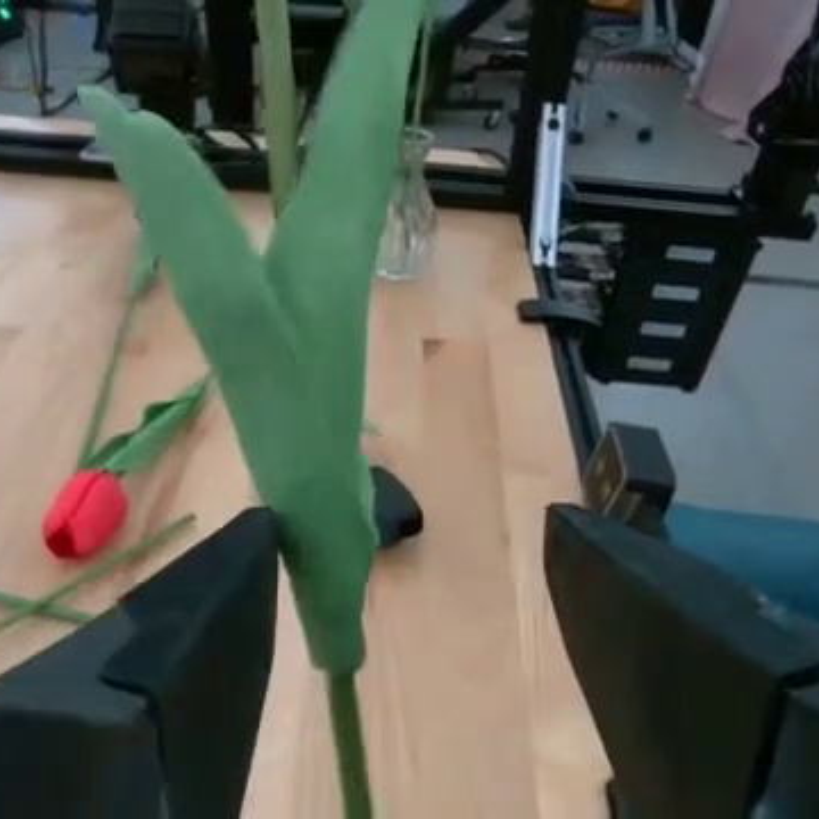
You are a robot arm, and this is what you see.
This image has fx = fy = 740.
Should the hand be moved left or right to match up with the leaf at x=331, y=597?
left

